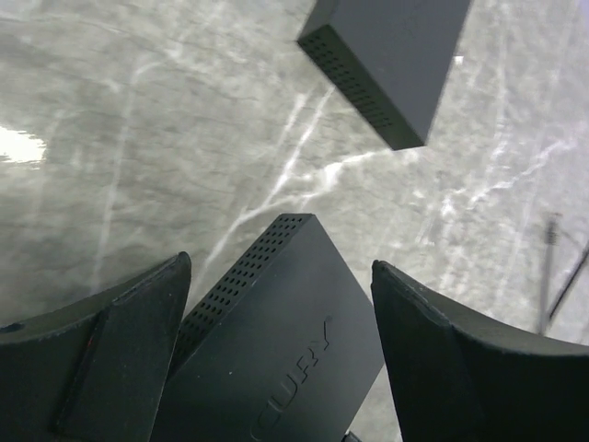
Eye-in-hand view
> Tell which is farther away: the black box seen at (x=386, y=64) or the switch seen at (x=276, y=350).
The black box
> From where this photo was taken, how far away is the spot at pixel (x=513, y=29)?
0.378 m
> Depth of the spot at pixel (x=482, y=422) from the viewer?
0.067 m
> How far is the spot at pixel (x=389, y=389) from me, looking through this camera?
0.249 m
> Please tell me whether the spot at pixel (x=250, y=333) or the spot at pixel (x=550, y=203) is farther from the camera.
The spot at pixel (x=550, y=203)
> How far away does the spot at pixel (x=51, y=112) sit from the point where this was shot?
0.122 m
